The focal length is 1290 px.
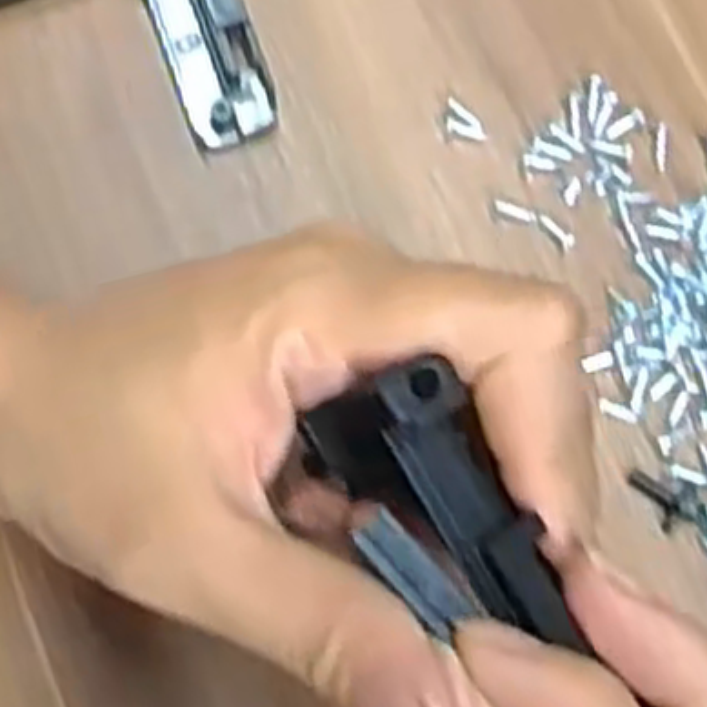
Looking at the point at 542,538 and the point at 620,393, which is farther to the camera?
the point at 620,393

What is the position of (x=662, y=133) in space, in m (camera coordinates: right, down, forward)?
(0.075, -0.054, 0.317)

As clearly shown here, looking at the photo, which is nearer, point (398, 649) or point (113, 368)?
point (398, 649)

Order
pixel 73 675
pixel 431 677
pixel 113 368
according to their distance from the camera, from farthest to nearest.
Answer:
pixel 73 675 > pixel 113 368 > pixel 431 677

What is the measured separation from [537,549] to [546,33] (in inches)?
6.66

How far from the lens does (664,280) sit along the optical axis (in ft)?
1.011

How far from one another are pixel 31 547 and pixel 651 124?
18.1cm

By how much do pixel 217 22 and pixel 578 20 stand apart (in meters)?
0.091

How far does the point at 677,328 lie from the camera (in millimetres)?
307

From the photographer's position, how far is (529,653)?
180 mm

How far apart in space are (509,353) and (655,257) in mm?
137

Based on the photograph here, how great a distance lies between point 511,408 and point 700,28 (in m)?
0.175

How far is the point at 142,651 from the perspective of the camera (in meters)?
0.301

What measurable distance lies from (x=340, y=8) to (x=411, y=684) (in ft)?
0.638

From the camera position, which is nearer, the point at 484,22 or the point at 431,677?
the point at 431,677

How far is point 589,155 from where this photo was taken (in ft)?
1.034

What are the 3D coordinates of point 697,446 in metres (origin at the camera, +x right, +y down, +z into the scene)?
(0.079, 0.021, 0.303)

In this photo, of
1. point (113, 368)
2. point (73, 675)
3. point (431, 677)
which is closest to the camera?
point (431, 677)

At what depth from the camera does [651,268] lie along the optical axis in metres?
0.310

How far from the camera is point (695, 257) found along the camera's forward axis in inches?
12.22

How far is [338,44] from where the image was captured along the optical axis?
0.318m

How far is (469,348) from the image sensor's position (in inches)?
7.33

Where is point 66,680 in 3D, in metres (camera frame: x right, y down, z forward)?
(-0.066, 0.075, 0.300)
